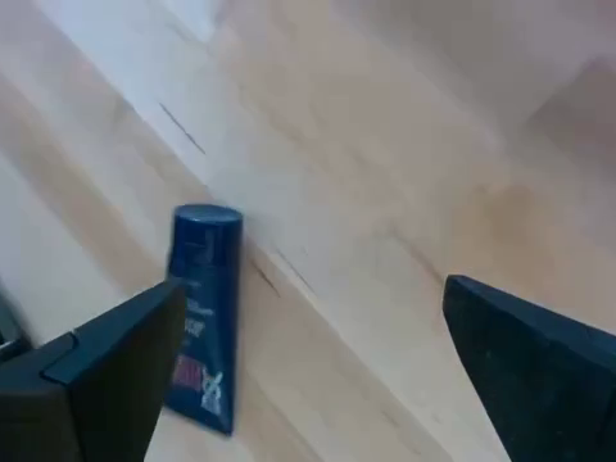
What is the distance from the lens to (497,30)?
0.488 feet

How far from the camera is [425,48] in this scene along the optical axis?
6.17 inches

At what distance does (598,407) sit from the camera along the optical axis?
0.065 metres

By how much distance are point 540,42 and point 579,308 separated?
0.091 meters

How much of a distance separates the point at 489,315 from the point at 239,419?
0.140m

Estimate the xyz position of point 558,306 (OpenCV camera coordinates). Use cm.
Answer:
(8.6, 2.6, 14.7)

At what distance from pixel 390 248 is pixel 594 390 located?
0.333 ft

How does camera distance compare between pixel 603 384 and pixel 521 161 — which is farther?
pixel 521 161

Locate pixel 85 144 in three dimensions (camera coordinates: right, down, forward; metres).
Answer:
(-0.117, -0.045, 0.212)

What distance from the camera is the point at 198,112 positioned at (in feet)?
0.620

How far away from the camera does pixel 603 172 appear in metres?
0.141

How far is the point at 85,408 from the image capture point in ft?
0.196

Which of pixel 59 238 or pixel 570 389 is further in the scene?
pixel 59 238

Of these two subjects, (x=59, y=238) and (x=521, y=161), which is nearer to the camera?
(x=521, y=161)

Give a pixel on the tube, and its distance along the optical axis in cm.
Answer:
(202, 318), 17.1 cm

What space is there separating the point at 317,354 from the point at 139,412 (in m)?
0.106

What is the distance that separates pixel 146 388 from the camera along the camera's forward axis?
80 millimetres

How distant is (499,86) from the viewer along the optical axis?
15.0cm
